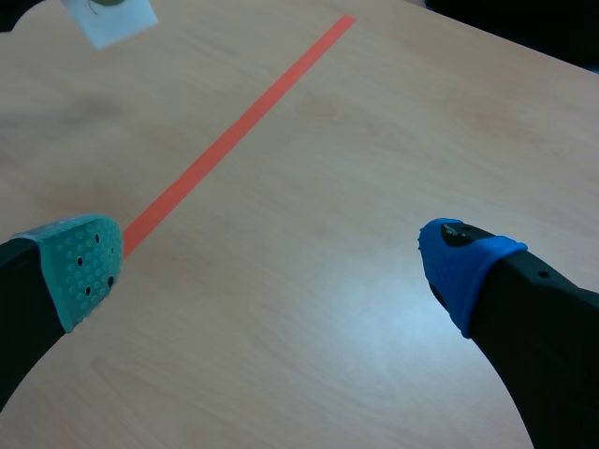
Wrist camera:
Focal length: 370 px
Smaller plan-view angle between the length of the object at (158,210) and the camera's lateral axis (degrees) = 59
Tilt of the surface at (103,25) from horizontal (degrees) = 67
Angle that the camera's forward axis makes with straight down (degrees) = 31
